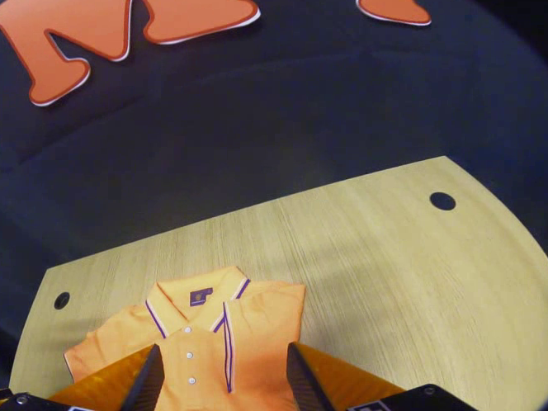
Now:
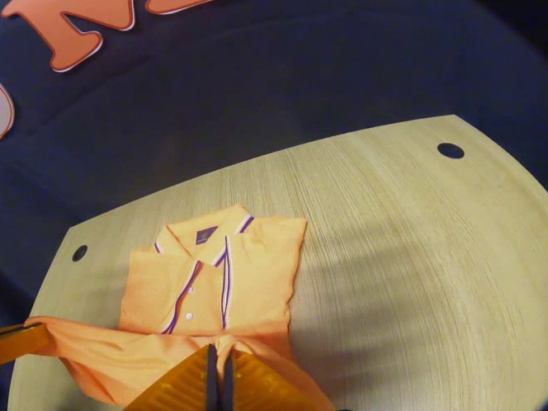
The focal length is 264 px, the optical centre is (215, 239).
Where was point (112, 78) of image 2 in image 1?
[98, 118]
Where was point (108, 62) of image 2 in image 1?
[94, 99]
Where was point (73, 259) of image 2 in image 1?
[55, 306]
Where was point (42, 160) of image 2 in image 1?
[19, 200]
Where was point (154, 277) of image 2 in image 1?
[149, 338]
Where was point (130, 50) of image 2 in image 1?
[121, 87]
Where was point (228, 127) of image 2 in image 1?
[219, 176]
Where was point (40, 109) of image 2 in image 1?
[18, 146]
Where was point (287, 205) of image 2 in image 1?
[281, 261]
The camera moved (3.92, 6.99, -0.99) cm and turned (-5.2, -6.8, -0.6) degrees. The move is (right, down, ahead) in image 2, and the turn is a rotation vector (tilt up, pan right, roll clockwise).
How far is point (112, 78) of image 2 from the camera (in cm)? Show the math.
Match in image 1: (98, 118)
Lens distortion: too large to triangulate
Depth ≈ 35.9 cm
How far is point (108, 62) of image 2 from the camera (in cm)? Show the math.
Match in image 1: (94, 99)
Lens distortion: too large to triangulate
Depth ≈ 32.7 cm
